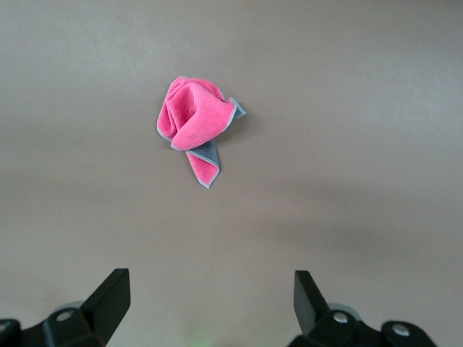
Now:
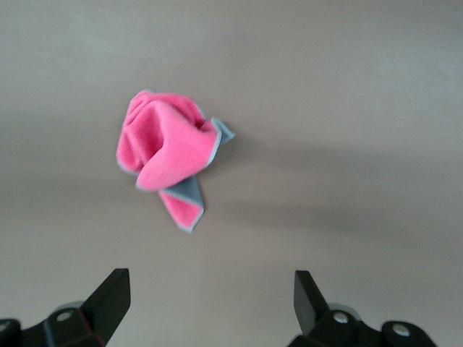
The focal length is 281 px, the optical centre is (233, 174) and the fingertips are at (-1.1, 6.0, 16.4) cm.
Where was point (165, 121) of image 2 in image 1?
[198, 94]
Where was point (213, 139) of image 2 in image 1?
[231, 108]
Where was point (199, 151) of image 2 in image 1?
[221, 116]
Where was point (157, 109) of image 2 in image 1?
[191, 88]
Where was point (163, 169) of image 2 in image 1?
[193, 130]
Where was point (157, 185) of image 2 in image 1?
[187, 144]
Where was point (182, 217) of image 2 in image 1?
[202, 176]
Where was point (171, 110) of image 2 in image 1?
[201, 88]
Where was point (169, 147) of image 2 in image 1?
[200, 112]
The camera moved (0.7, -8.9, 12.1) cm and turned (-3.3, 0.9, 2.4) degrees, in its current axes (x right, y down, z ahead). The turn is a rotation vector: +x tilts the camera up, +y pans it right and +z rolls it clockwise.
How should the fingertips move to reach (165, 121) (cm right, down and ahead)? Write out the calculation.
Match in image 1: (198, 94)
Lens distortion: small
With the camera's turn undone = (198, 94) rotated by (3.3, -0.9, -2.4) degrees = (189, 78)
Disparity in y = 78 - 121 = -43 px
Pixels from centre = 78 - 174 = -96 px
Depth = (focal length · move down - pixels from centre · move ahead) / disparity = (281 · (-8.9) - (-96) · 12.1) / (-43) = (-2500.9 - (-1161.6)) / (-43) = -1339.3 / (-43) = 31.1 cm
Right of the camera = (x - centre x) · depth / focal length = (165 - 233) · 31.1 / 281 = -7.5 cm
Down from the camera = (y - centre y) · depth / focal length = (121 - 174) · 31.1 / 281 = -5.9 cm
Offset = (right, down, depth) - fingertips = (-7.5, -5.9, 31.1) - (-1.1, 6.0, 16.4) = (-6.4, -11.9, 14.7) cm
If I closed now, would that point be between the fingertips? no
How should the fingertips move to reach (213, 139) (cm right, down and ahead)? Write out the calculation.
Match in image 1: (231, 108)
Lens distortion: small
With the camera's turn undone = (231, 108) rotated by (3.3, -0.9, -2.4) degrees = (223, 91)
Disparity in y = 91 - 139 = -48 px
Pixels from centre = 91 - 174 = -83 px
Depth = (focal length · move down - pixels from centre · move ahead) / disparity = (281 · (-8.9) - (-83) · 12.1) / (-48) = (-2500.9 - (-1004.3)) / (-48) = -1496.6 / (-48) = 31.2 cm
Right of the camera = (x - centre x) · depth / focal length = (213 - 233) · 31.2 / 281 = -2.2 cm
Down from the camera = (y - centre y) · depth / focal length = (139 - 174) · 31.2 / 281 = -3.9 cm
Offset = (right, down, depth) - fingertips = (-2.2, -3.9, 31.2) - (-1.1, 6.0, 16.4) = (-1.1, -9.9, 14.8) cm
If I closed now, would that point be between the fingertips? no
